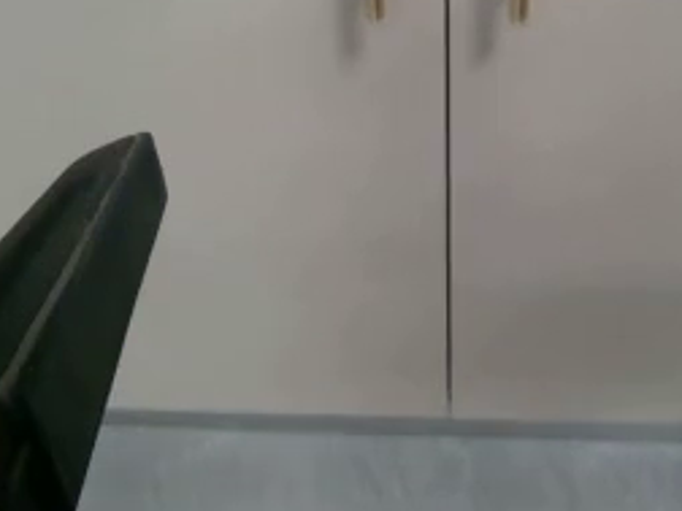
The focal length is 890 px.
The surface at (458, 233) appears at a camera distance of twenty-five inches.
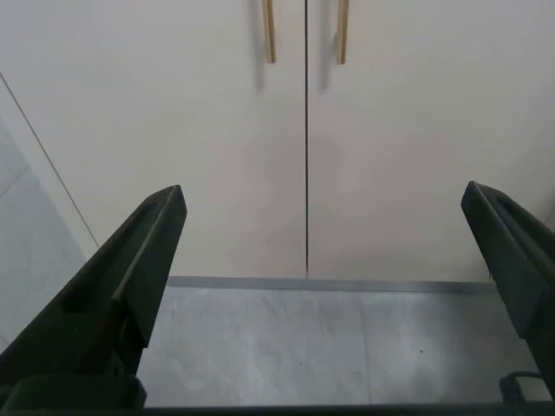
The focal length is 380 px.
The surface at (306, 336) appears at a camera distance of thirty inches.
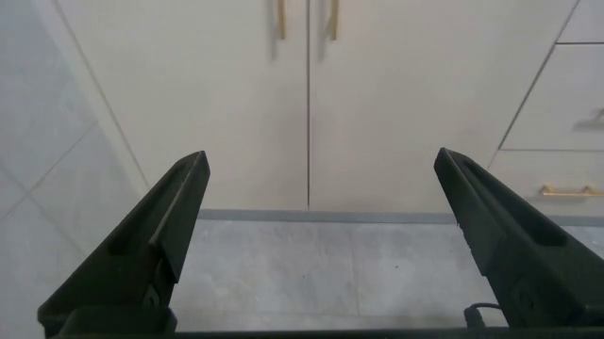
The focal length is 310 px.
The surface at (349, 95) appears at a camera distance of twenty-two inches.
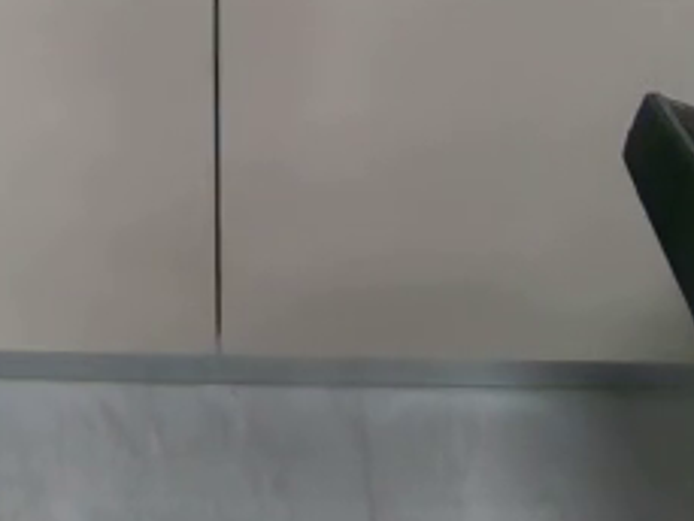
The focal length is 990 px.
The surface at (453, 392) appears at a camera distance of thirty-four inches.
